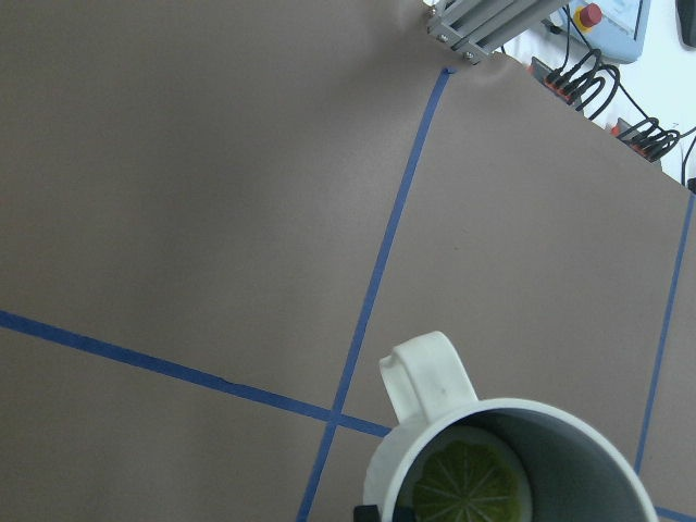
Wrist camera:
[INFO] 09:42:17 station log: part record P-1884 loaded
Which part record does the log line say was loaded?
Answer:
P-1884
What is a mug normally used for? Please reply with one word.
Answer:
Drinking
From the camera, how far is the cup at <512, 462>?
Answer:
The cup at <512, 462> sits about 208mm away.
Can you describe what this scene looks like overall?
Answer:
A white mug with something greenish inside sits close to the camera on a brownish-grey table marked with blue lines. At the far edge there is a piece of metal profile, some black cables and a light-coloured device with a red button.
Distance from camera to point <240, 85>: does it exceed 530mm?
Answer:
nope
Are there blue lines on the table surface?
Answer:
Yes, several blue lines run across the table.
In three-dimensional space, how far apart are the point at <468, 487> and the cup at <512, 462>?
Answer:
approx 21mm
